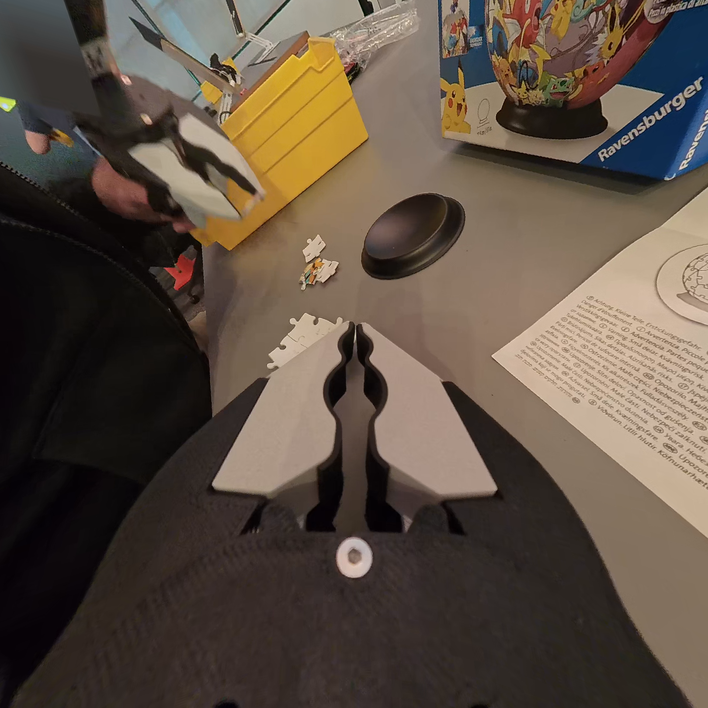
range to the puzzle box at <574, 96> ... 6.5 in
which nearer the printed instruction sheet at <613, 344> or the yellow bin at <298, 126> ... the printed instruction sheet
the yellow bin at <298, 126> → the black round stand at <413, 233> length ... 10.3 in
